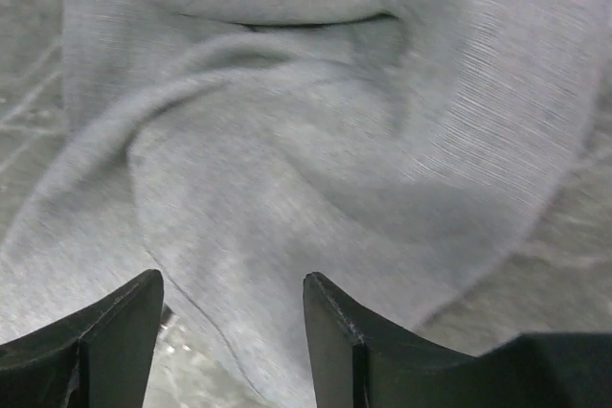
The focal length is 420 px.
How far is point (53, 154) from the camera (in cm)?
23.2
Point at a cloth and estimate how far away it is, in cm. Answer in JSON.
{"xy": [341, 138], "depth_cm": 19.5}
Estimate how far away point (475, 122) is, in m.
0.183
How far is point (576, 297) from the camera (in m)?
0.194
